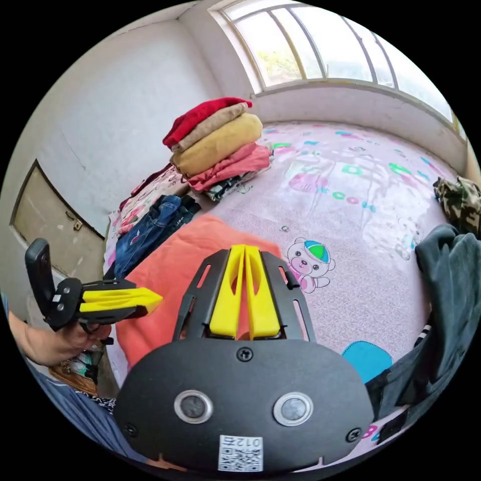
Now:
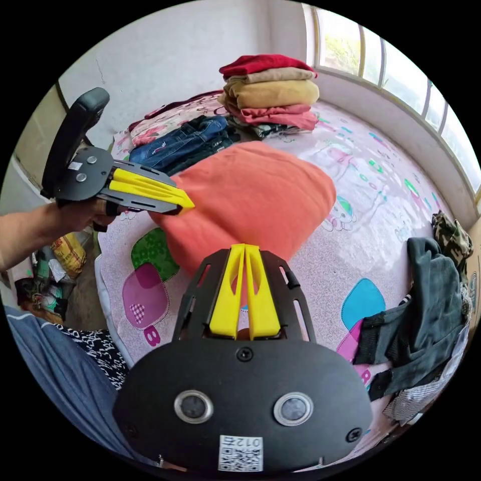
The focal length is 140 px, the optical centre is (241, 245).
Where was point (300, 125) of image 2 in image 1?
[253, 168]
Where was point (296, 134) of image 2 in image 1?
[255, 177]
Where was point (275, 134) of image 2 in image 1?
[232, 188]
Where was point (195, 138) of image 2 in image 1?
[154, 227]
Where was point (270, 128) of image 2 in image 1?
[221, 186]
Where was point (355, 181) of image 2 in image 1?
[329, 206]
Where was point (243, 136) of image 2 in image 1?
[202, 203]
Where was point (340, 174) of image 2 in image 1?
[309, 206]
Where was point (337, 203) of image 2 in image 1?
[306, 253]
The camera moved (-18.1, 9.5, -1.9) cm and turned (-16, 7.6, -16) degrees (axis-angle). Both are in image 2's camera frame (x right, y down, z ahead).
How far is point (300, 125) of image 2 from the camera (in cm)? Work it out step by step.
In image 1: (253, 168)
Lens distortion: too large to triangulate
Estimated depth: about 48.3 cm
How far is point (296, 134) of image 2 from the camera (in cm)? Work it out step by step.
In image 1: (255, 177)
Lens distortion: too large to triangulate
Estimated depth: about 55.8 cm
